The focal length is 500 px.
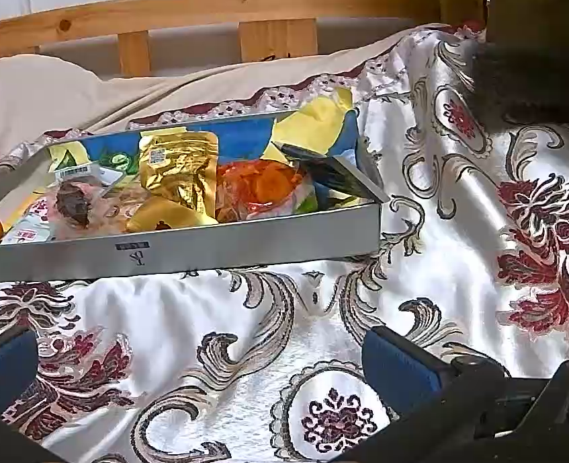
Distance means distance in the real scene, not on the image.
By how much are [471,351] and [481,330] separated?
0.018 m

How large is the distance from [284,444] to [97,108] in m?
0.559

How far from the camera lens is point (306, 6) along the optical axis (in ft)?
2.313

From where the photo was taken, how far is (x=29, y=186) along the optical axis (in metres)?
0.497

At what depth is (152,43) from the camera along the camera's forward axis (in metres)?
0.721

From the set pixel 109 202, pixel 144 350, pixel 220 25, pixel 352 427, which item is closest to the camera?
pixel 352 427

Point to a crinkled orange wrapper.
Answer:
(262,186)

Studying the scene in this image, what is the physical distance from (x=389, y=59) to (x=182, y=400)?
1.652 ft

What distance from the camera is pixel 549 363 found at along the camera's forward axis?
0.237 meters

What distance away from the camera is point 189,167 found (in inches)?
14.38

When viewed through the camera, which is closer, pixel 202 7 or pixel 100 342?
pixel 100 342

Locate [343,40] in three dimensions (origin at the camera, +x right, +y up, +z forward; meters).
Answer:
(0.099, 0.293, 0.739)

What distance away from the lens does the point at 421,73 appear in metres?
0.505

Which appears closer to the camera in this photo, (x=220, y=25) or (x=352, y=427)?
(x=352, y=427)

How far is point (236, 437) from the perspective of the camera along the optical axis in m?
0.216

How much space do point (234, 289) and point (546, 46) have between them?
31.8 cm

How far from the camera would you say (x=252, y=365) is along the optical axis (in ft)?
0.857

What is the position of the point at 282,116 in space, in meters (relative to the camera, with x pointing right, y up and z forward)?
(-0.001, 0.124, 0.536)

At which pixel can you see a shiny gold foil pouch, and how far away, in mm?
[179,167], 366 mm

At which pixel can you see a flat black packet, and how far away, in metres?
(339, 176), 0.328 metres
